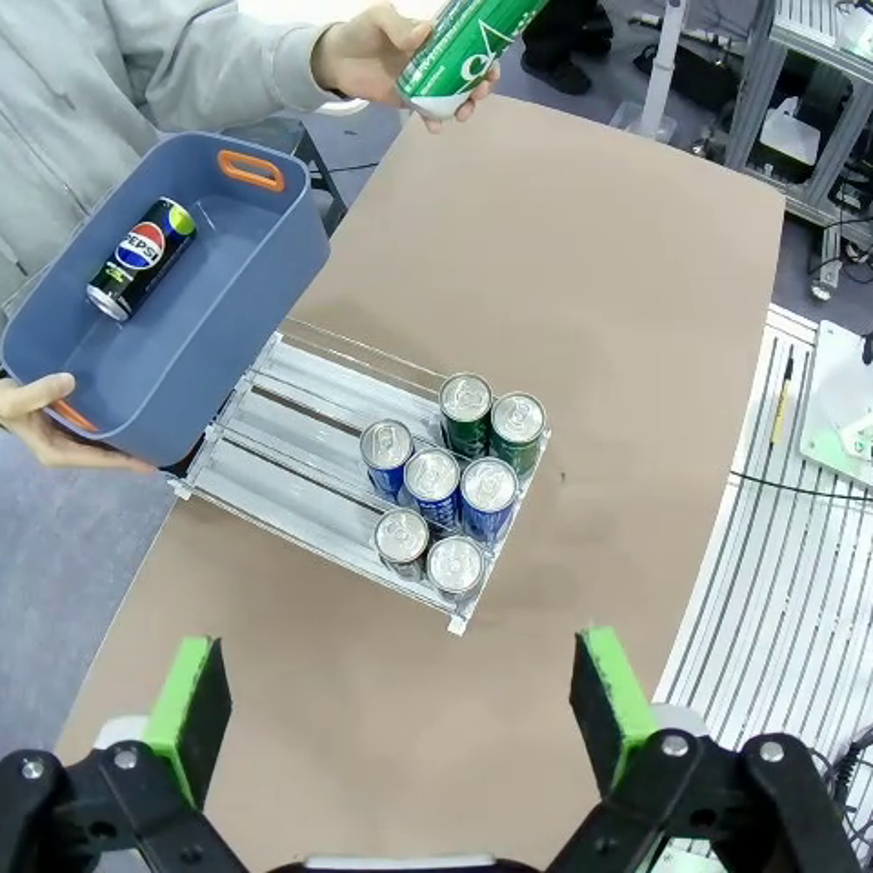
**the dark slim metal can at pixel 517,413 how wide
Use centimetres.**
4.8 centimetres

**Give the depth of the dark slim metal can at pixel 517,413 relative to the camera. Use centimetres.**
60.8 centimetres

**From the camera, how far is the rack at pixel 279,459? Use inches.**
30.1 inches

